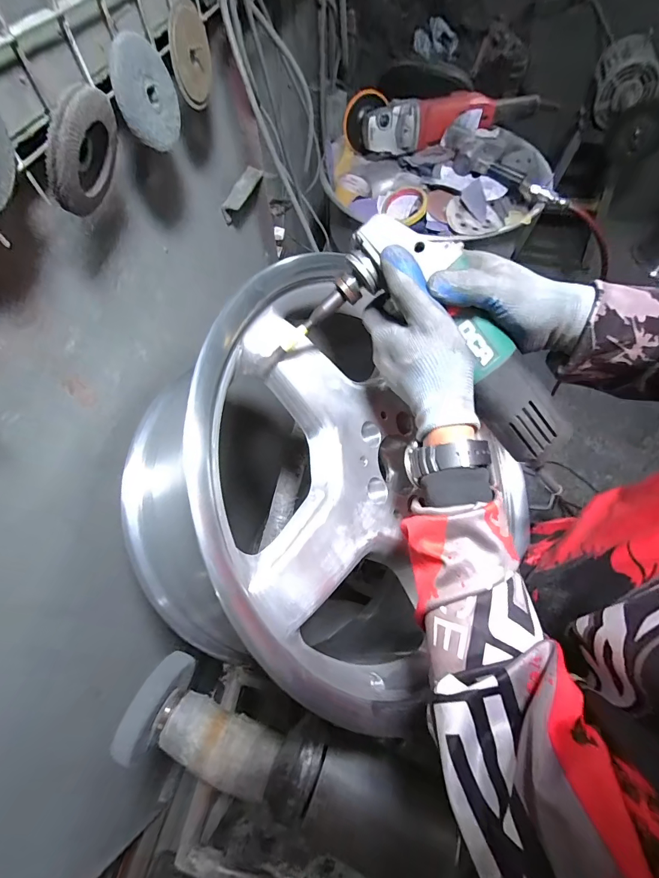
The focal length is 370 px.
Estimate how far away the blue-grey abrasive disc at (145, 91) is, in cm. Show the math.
Opposite edges: (122, 31), (167, 151)
Real size ≈ 13.0 cm
Size in pixels = sqrt((167 - 122)^2 + (151 - 31)^2) = 128 px
Depth = focal length * real size / size in pixels = 370 * 13.0 / 128 = 37.6 cm
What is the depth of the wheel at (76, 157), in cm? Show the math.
Opposite edges: (89, 84), (74, 215)
Real size ≈ 11.5 cm
Size in pixels = sqrt((89 - 74)^2 + (215 - 84)^2) = 132 px
Depth = focal length * real size / size in pixels = 370 * 11.5 / 132 = 32.2 cm
